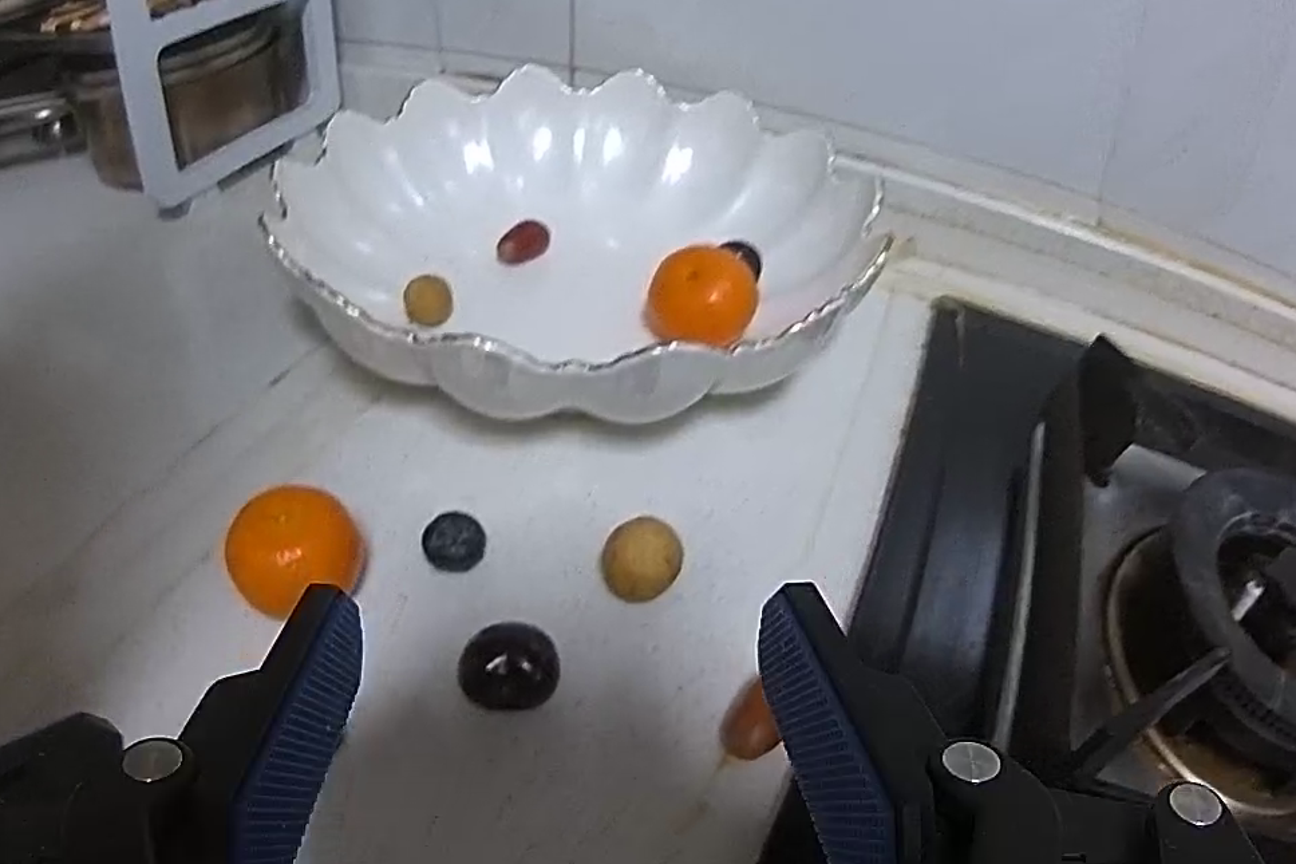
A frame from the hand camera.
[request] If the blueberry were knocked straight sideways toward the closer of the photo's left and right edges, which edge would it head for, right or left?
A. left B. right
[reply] A
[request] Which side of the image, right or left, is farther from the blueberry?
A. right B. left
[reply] A
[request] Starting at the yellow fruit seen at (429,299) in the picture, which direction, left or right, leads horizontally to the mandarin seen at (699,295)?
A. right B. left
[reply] A
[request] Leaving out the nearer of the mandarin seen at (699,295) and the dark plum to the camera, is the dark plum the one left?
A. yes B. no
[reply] B
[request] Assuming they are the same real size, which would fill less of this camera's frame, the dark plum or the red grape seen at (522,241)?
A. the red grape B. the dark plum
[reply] A
